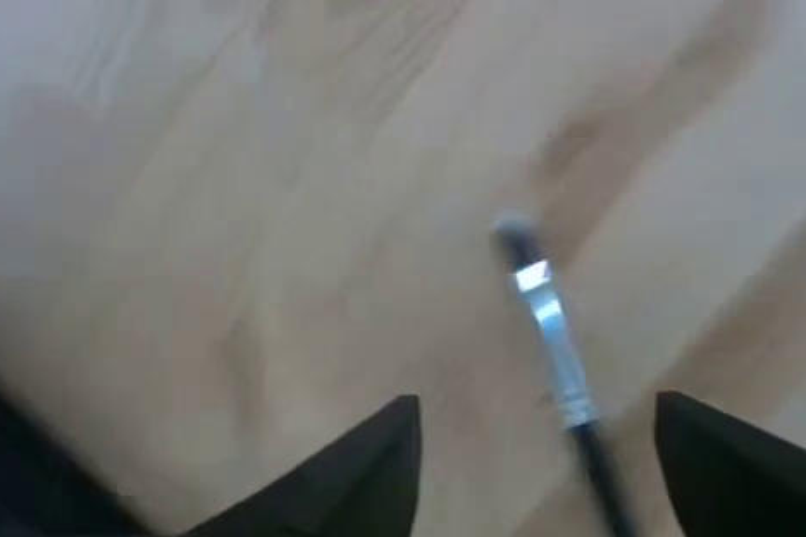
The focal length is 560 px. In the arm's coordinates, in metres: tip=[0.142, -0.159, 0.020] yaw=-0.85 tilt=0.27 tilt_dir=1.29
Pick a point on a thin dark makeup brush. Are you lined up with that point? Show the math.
Thin dark makeup brush: at (553, 336)
Spot straight below the gripper: (539, 375)
Error right in the picture ≈ 0.003 m
Error up in the picture ≈ 0.009 m
Picture right, in the arm's axes = (cos(yaw), sin(yaw)) = (cos(-0.85), sin(-0.85)) = (0.660, -0.751)
Picture up, in the arm's axes = (-sin(yaw), cos(yaw)) = (0.751, 0.660)
Move = error right * picture right + error up * picture up = 0.003 * (0.660, -0.751) + 0.009 * (0.751, 0.660) = (0.009, 0.004) m
Target = tip + move = (0.142, -0.159) + (0.009, 0.004) = (0.151, -0.155) m
Distance to move = sqrt(0.009^2 + 0.004^2) = 0.010 m
Lined up (within 0.02 m)? 0.010 < 0.02, so yes
